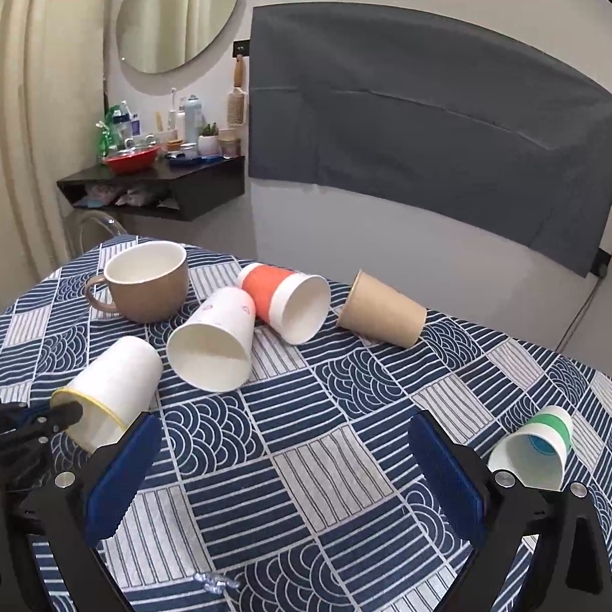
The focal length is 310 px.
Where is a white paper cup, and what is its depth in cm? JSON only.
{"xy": [119, 384], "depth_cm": 19.6}
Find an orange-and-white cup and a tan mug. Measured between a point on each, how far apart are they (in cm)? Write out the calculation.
Orange-and-white cup: pixel (291, 300), depth ≈ 29.2 cm
Tan mug: pixel (146, 296), depth ≈ 30.0 cm
Offset across the image ≈ 15.0 cm
Depth offset = 30.0 - 29.2 = 0.8 cm
Distance = sqrt(offset across the image^2 + depth offset^2) = sqrt(15.0^2 + 0.8^2) = 15.0 cm
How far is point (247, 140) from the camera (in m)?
0.843
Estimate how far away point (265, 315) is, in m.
0.304
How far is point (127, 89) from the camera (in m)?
0.824
